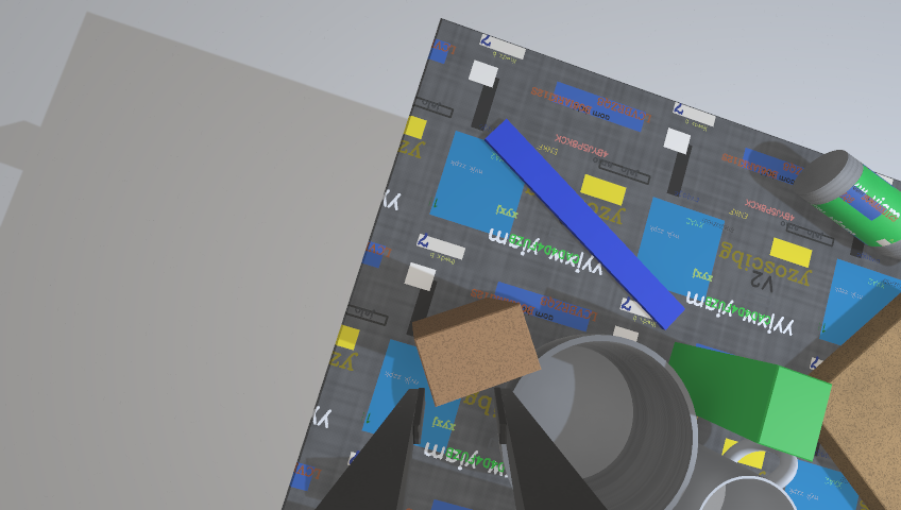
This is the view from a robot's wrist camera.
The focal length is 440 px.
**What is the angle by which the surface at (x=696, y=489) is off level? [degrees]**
90°

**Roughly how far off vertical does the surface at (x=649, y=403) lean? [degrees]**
15°

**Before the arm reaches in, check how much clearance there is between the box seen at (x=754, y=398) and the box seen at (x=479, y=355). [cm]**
13.6 cm

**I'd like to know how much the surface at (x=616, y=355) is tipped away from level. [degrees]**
74°

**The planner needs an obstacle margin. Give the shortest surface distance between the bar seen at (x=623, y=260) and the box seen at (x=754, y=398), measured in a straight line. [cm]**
1.4 cm

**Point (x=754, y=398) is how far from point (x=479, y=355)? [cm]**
17.5 cm

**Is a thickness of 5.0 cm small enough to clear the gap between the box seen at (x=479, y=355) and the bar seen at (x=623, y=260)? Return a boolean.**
True

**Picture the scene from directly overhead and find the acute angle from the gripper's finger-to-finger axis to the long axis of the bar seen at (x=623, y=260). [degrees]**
47°

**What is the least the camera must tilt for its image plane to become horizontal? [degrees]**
7°

